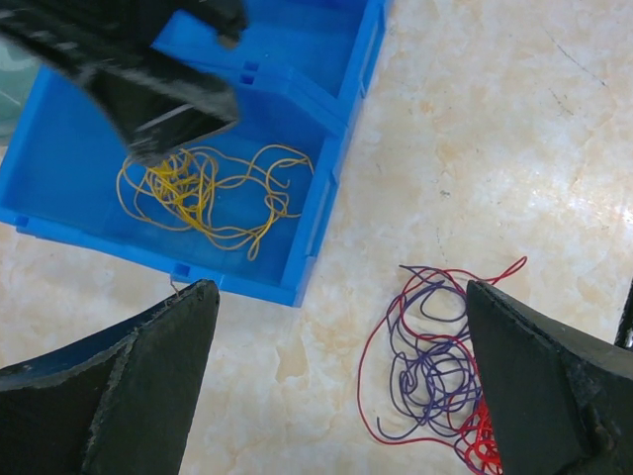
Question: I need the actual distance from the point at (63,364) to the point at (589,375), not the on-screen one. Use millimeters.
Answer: Around 95 millimeters.

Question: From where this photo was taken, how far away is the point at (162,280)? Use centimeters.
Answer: Around 41.6 centimeters.

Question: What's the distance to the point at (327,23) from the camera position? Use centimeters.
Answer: Around 42.6 centimeters.

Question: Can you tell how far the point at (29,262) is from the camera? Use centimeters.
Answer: Around 44.9 centimeters.

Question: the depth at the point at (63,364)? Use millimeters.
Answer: Around 81 millimeters.

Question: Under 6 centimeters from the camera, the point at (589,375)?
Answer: Nope.

